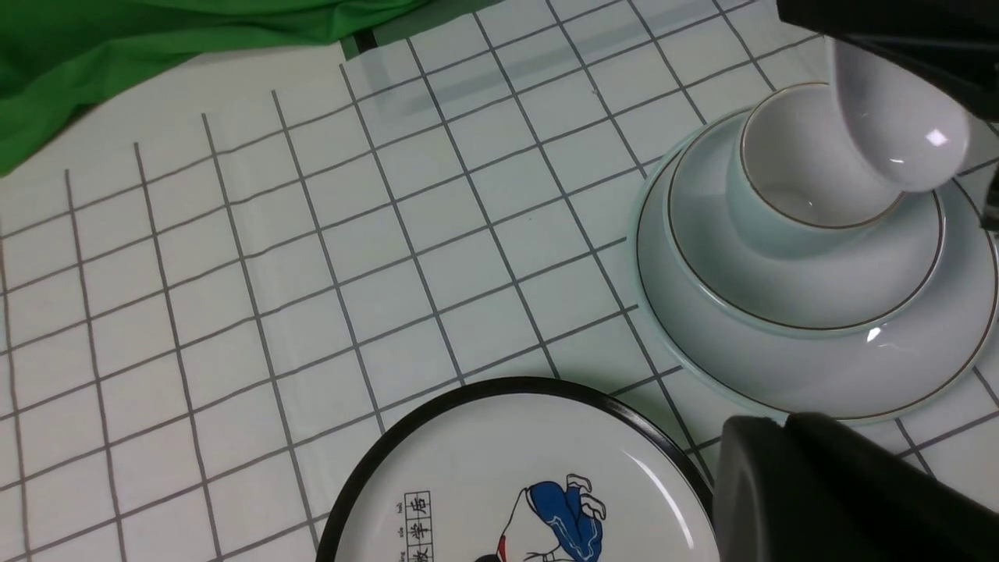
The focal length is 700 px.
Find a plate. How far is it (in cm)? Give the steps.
Pixel: (521, 473)
Opposite edges: (355, 469), (695, 469)
Apparent span = 695 - 355 = 340 px
Real span ≈ 16.0 cm
Distance from the camera = focal length * real span / apparent span = 700 * 16.0 / 340 = 32.9 cm
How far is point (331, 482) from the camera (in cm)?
36.0
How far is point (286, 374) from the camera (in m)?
0.386
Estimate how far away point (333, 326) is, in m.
0.395
